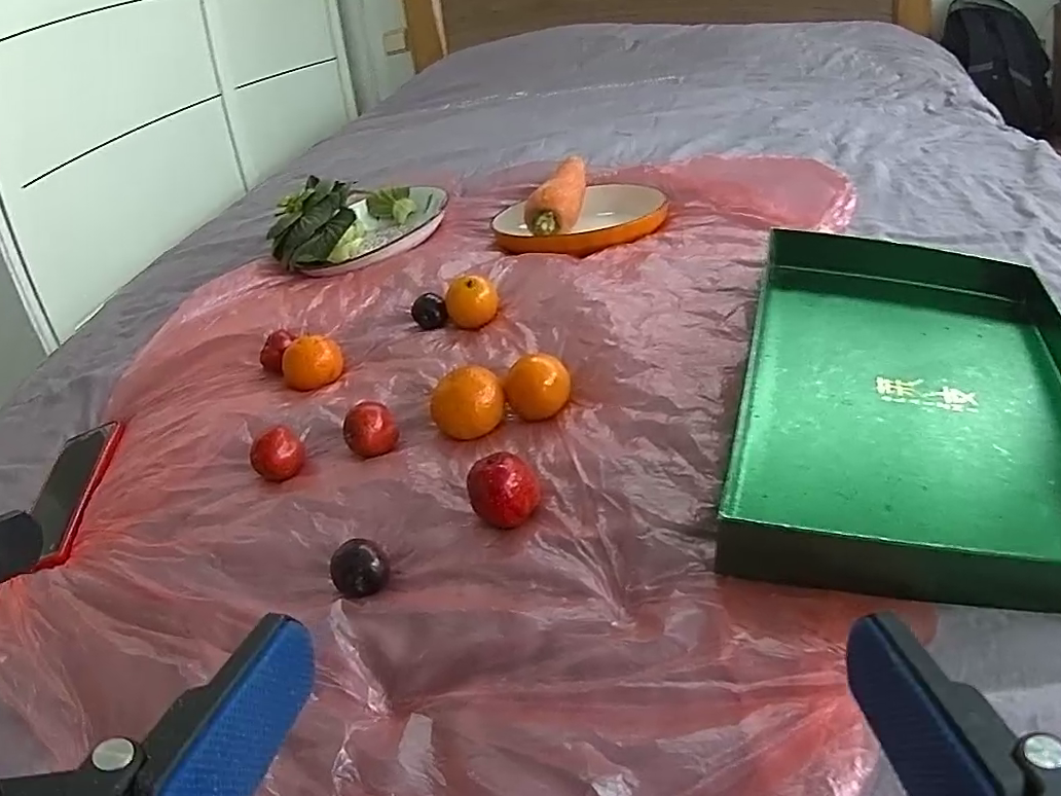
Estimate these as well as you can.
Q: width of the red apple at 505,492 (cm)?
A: I'd say 3.5 centimetres.
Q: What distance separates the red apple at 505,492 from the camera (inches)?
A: Estimated at 11.4 inches.
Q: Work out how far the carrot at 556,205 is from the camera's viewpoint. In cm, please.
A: Looks like 54.4 centimetres.
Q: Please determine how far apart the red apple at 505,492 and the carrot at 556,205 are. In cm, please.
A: That's roughly 34.4 centimetres.
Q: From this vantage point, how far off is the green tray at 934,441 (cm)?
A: It's about 30.2 centimetres away.
